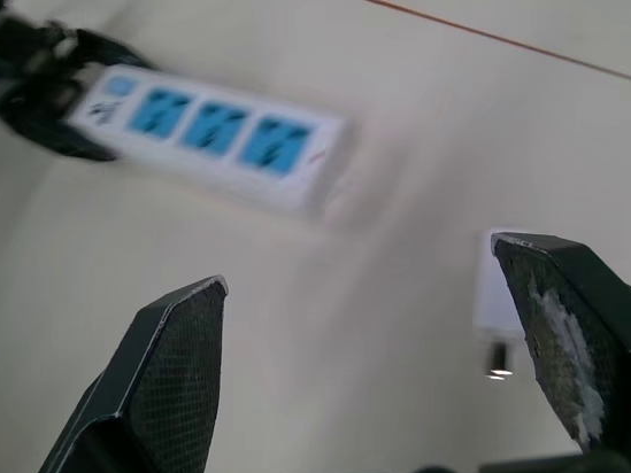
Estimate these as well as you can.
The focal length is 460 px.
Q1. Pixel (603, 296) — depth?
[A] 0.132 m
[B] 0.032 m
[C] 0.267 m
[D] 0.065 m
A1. D

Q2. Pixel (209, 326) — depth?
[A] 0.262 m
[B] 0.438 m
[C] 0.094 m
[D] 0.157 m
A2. C

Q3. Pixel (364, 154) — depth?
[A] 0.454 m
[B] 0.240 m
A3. B

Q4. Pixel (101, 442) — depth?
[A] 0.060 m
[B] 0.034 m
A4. A

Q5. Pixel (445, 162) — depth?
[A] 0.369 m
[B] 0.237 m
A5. B

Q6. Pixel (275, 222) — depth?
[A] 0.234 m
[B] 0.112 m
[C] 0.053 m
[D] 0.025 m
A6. A

